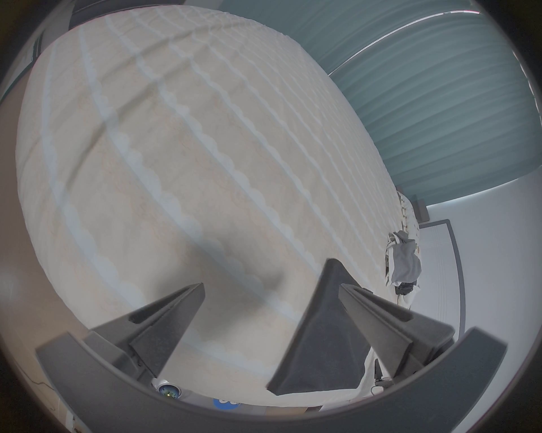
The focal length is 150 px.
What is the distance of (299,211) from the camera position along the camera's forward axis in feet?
0.687

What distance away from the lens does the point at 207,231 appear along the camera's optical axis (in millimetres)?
129

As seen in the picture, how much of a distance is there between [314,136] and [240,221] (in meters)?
0.265

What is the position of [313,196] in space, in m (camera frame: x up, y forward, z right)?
(0.033, 0.237, 0.072)

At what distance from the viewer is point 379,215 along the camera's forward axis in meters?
0.469

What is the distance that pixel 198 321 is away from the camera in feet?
0.339

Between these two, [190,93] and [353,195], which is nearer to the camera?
[190,93]

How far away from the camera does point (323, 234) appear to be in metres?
0.233

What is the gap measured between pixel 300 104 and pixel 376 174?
0.544 meters

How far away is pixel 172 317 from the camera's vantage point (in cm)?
5.5

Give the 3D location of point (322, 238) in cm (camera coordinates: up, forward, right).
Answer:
(-3.6, 22.8, 8.4)

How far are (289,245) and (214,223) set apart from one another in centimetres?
9.8

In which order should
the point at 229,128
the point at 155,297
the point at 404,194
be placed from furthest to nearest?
the point at 404,194 > the point at 229,128 > the point at 155,297

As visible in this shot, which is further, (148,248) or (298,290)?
(298,290)

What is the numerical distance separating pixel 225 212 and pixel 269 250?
0.065 metres

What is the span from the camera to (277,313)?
152 millimetres

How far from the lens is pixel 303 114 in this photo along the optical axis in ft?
0.962

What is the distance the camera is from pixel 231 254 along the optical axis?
13.9 cm

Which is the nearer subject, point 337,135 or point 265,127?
point 265,127

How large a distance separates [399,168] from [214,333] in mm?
1824

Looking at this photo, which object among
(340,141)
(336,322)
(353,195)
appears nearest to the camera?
(336,322)

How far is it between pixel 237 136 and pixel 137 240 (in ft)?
0.530

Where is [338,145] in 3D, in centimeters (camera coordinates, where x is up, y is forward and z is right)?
(20.4, 37.0, 19.6)
